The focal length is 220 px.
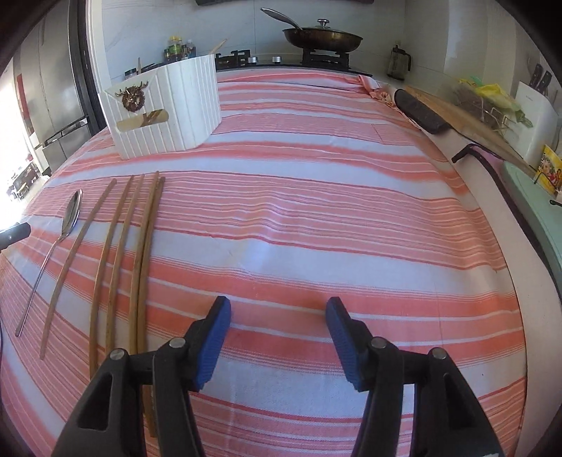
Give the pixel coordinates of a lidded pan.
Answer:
(321, 37)

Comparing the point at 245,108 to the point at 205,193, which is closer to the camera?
the point at 205,193

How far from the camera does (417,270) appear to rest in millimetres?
135

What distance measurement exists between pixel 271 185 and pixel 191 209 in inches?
2.99

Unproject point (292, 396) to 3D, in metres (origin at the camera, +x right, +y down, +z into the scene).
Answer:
(0.008, 0.079, 0.092)

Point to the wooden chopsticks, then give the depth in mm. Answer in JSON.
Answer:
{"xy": [102, 267], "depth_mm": 139}

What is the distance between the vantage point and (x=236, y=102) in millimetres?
385

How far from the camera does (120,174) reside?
232 mm

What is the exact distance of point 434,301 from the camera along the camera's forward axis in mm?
119

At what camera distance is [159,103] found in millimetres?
195

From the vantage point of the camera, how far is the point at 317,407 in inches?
3.42

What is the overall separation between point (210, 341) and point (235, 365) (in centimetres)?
3.3

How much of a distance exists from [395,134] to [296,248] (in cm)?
27.3

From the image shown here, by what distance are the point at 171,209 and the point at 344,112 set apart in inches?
13.55

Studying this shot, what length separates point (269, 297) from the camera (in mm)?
129

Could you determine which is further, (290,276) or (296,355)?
(290,276)

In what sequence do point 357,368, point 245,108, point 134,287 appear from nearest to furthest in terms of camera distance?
1. point 357,368
2. point 134,287
3. point 245,108

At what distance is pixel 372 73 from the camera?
2.417ft

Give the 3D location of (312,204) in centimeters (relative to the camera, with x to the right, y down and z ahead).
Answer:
(3.0, -3.3, 17.9)
